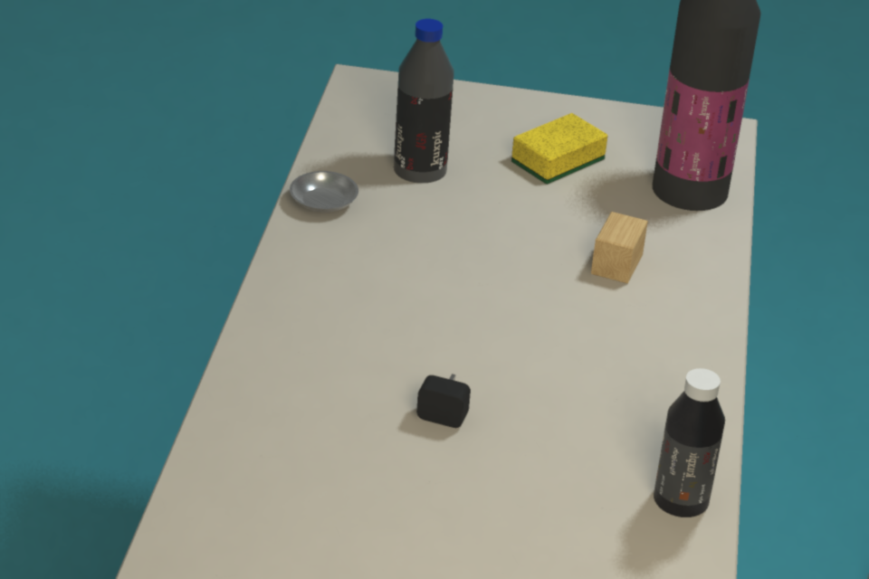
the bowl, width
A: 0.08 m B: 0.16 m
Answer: A
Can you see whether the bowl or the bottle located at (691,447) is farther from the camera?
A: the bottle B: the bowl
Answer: B
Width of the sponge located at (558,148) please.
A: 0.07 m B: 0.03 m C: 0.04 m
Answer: A
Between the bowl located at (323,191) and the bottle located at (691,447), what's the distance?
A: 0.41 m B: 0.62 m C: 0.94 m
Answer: B
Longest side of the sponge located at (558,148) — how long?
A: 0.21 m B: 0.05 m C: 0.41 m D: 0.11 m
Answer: D
